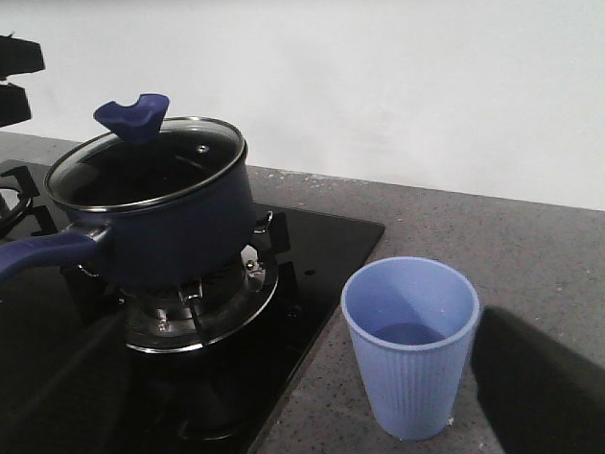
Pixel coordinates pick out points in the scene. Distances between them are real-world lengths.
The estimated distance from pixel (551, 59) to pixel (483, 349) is 0.44m.
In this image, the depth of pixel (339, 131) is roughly 0.61m.
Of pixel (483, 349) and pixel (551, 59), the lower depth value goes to pixel (483, 349).
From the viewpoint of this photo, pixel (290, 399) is 0.37m away.
